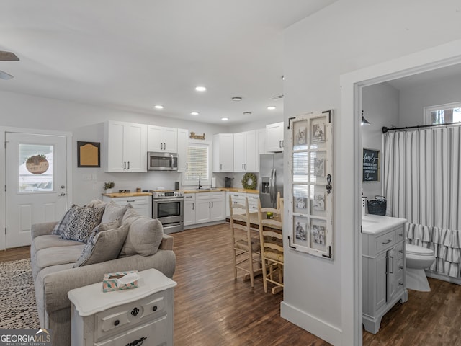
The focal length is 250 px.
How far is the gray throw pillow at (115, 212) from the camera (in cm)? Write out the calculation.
Edge pixels: (105, 207), (132, 207)
Physical size ≈ 32.2 cm
Size in pixels = 132 - 105 = 27 px
Depth = focal length · physical size / size in pixels = 250 · 32.2 / 27 = 298.1 cm
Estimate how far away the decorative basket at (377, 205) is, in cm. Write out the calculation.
Edge pixels: (376, 195), (376, 215)
Physical size ≈ 26.4 cm
Size in pixels = 215 - 195 = 20 px
Depth = focal length · physical size / size in pixels = 250 · 26.4 / 20 = 330.0 cm
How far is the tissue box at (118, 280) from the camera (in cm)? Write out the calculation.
Edge pixels: (102, 282), (139, 278)
Physical size ≈ 23.8 cm
Size in pixels = √((139 - 102)² + (282 - 278)²) = 37 px
Depth = focal length · physical size / size in pixels = 250 · 23.8 / 37 = 160.8 cm
